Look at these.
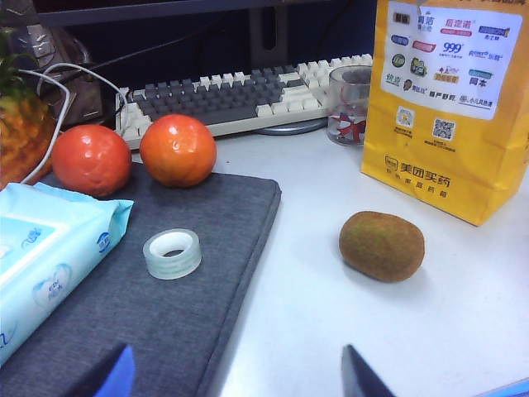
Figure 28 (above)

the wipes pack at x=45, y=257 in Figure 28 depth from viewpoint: 28.2 centimetres
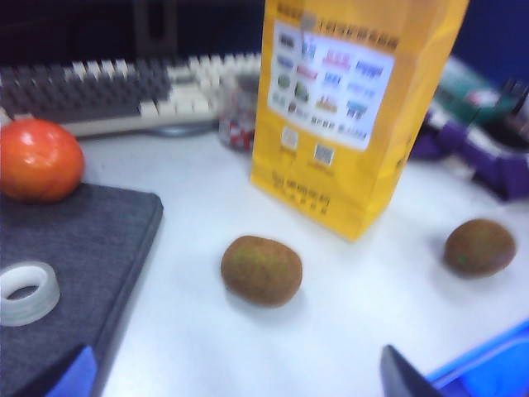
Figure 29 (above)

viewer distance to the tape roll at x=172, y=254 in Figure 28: 33.4 centimetres
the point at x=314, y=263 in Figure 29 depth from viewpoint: 37.4 centimetres
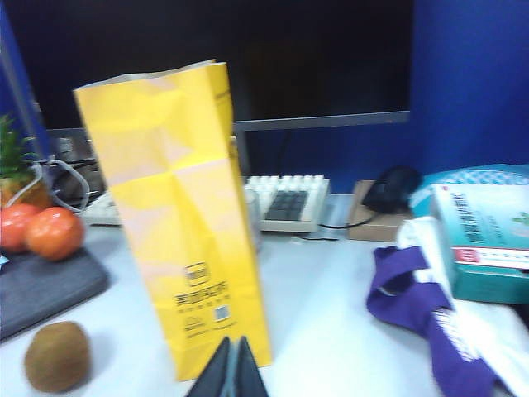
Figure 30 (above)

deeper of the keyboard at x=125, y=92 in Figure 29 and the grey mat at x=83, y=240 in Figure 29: the keyboard
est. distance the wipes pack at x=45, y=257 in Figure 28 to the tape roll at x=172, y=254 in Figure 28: 9.6 centimetres
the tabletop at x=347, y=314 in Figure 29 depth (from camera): 33.2 centimetres
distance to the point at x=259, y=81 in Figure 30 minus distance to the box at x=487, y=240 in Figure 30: 19.4 centimetres
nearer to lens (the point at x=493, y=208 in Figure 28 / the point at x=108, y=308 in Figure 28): the point at x=108, y=308 in Figure 28
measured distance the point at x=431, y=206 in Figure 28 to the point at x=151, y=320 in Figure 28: 30.5 centimetres
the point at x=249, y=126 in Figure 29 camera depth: 48.8 centimetres
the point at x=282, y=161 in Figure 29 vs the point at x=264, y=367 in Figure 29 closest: the point at x=264, y=367 in Figure 29
